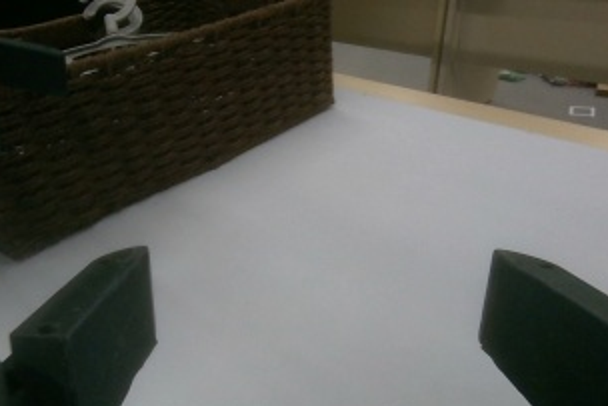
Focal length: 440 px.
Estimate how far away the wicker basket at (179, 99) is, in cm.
35.0
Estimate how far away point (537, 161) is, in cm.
37.9
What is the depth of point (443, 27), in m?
1.58
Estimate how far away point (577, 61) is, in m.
1.35
